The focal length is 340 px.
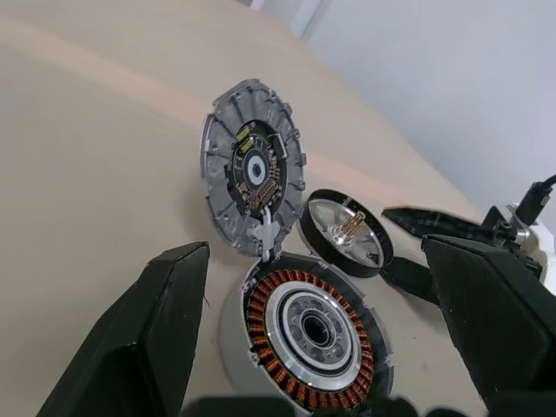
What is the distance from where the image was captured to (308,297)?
18.6 centimetres

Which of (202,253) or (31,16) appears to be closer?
(202,253)

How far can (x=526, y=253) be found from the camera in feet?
0.789

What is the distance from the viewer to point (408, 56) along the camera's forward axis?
81.3 cm

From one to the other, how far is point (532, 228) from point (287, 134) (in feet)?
0.639

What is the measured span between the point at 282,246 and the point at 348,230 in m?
0.072

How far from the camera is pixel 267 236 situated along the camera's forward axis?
0.602ft

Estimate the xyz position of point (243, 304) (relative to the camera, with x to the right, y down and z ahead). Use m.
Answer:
(-0.019, 0.045, 0.165)

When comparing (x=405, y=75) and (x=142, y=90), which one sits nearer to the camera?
(x=142, y=90)

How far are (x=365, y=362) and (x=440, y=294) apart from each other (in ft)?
0.326

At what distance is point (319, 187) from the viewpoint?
12.97 inches

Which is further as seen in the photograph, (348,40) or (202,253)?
(348,40)

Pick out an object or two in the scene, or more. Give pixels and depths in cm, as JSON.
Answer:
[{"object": "housing", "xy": [314, 335], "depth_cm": 17.3}]

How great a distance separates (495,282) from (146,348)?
7.2 cm

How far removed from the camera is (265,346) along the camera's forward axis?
15.4 cm

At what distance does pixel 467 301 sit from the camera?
83 mm

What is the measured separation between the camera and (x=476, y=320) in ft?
0.260

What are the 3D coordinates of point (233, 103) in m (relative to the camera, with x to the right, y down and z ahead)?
(-0.024, -0.052, 0.165)
